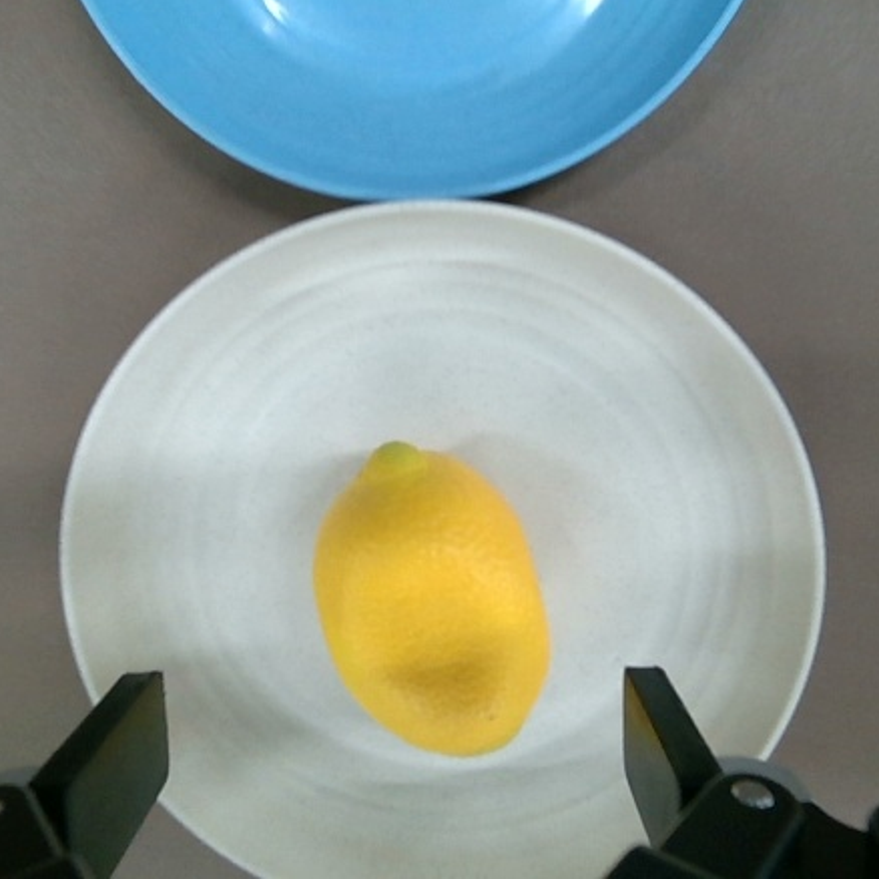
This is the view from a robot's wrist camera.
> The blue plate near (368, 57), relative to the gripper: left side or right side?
Left.
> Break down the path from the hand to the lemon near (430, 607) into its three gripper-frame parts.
Right by 7 mm, up by 4 mm, forward by 33 mm.
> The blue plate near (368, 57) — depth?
223 mm.
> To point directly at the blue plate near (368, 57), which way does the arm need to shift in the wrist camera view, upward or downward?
Up.
